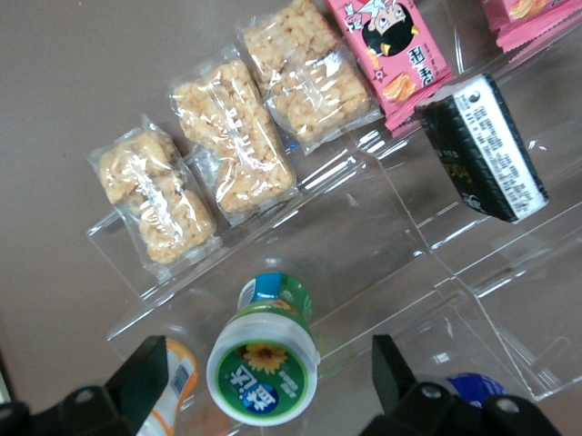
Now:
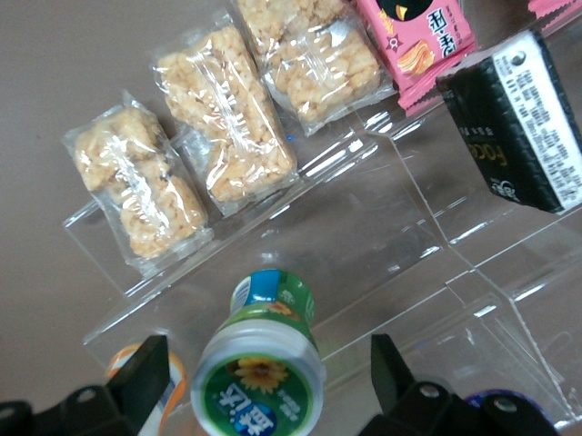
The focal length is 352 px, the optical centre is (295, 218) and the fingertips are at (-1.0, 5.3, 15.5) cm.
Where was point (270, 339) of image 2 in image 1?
[272, 329]
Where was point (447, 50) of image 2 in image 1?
[426, 80]
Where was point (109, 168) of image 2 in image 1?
[130, 183]
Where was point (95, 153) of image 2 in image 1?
[117, 170]
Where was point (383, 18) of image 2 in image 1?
[369, 54]
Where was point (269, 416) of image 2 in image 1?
[272, 393]
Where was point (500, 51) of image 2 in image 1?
[460, 90]
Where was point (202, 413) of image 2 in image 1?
[215, 391]
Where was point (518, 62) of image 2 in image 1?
[474, 99]
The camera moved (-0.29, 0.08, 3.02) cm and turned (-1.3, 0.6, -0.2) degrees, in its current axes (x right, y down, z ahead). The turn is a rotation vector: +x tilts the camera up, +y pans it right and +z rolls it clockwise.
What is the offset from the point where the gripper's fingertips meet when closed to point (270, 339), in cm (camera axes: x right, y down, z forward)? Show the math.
Match in image 1: (272, 329)
Lens distortion: small
Without the rotation = (272, 329) rotated by (1.3, -0.6, 0.2) degrees = (268, 320)
Shift in y = 320 − 339 = -19 px
Pixels from centre = 320 − 218 = 102 px
Depth = (focal length × move down − pixels from centre × move ahead) / shift = (352 × 0.08 − 102 × 3.02) / (-19) = (28.16 − 308.04) / (-19) = -279.88 / (-19) = 14.7 cm
Right of the camera = (x − centre x) × depth / focal length = (270 − 295) × 14.7 / 352 = -1.0 cm
Down from the camera = (y − centre y) × depth / focal length = (339 − 218) × 14.7 / 352 = 5.1 cm
From the fingertips = (right, down, depth) − fingertips = (-1.0, 5.1, 14.7) − (-1.0, 5.3, 15.5) = (0.0, -0.2, -0.8) cm
Would closing now pinch that exact spot? yes
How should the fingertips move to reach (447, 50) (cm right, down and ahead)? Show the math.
Match in image 1: (426, 80)
Lens distortion: small
Without the rotation = (426, 80) rotated by (1.3, -0.6, 0.2) degrees = (423, 72)
Shift in x = 423 − 447 = -24 px
Pixels from centre = 423 − 295 = 128 px
Depth = (focal length × move right − pixels from centre × move ahead) / shift = (352 × (-0.29) − 128 × 3.02) / (-24) = (-102.08 − 386.56) / (-24) = -488.64 / (-24) = 20.4 cm
Right of the camera ≈ 9.0 cm
Down from the camera ≈ -9.9 cm
From the fingertips = (right, down, depth) − fingertips = (9.0, -9.9, 20.4) − (-1.0, 5.3, 15.5) = (10.0, -15.2, 4.9) cm
Would closing now pinch that exact spot? no
